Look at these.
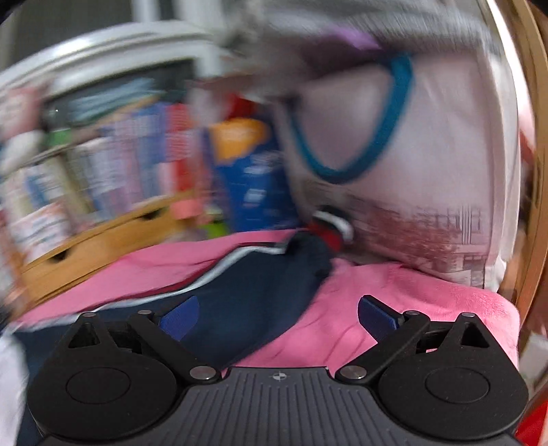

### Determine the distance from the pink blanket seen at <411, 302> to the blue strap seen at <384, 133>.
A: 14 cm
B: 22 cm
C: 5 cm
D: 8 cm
A

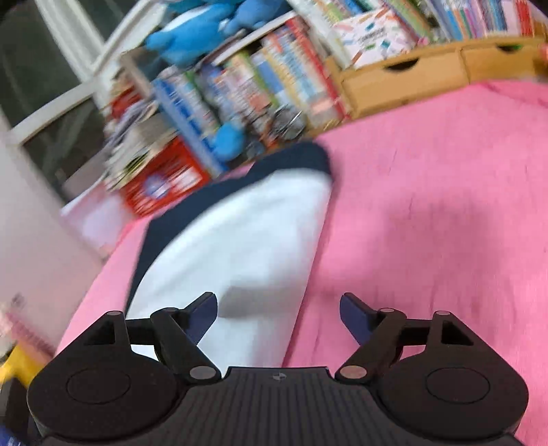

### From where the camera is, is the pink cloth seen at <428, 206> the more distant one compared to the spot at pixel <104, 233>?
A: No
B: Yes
A

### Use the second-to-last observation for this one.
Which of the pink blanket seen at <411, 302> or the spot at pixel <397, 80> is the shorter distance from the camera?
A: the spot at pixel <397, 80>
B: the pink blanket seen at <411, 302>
A

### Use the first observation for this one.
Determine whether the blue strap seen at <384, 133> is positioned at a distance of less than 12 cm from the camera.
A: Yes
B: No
B

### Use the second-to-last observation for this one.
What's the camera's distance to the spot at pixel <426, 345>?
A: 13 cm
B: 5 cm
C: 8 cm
C

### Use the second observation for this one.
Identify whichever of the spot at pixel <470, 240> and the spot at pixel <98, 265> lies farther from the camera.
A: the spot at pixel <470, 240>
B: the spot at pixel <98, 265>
B

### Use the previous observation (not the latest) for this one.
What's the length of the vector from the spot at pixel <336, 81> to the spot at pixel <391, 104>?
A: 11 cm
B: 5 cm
B

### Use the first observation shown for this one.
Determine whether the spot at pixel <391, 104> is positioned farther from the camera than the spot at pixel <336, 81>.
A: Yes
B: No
B

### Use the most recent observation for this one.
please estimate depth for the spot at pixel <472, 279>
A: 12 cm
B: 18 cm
A

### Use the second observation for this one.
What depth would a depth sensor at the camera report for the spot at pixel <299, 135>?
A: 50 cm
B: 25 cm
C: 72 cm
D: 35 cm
A

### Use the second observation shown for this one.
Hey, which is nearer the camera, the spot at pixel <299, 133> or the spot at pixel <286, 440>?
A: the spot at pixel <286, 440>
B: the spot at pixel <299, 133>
A

